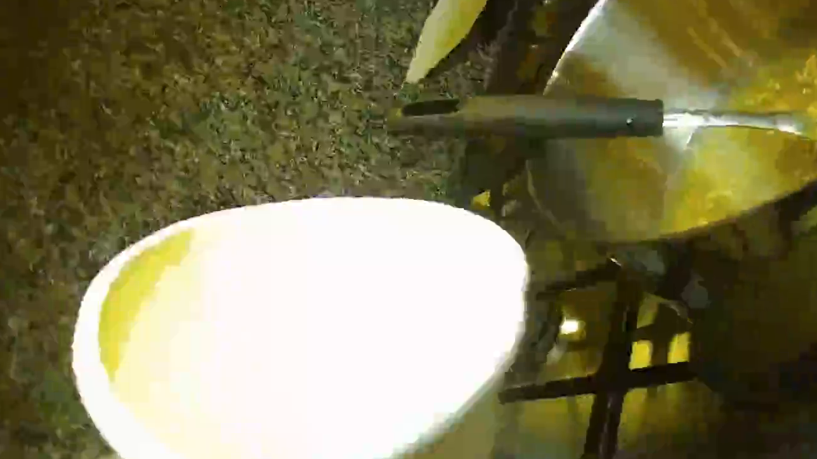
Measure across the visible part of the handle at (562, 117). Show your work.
Physical size ≈ 12.0 cm
Endpoints: (391, 117), (663, 117)
Size in the image = 663 − 391 = 272 px
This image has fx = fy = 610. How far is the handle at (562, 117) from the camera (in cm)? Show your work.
Distance from the camera = focal length × physical size / size in the image = 610 × 12.0 / 272 = 26.9 cm
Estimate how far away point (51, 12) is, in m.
0.531
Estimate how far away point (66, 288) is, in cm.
48.8
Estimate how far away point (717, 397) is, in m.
0.263
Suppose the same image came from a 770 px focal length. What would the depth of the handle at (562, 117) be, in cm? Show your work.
Distance from the camera = focal length × physical size / size in the image = 770 × 12.0 / 272 = 34.0 cm
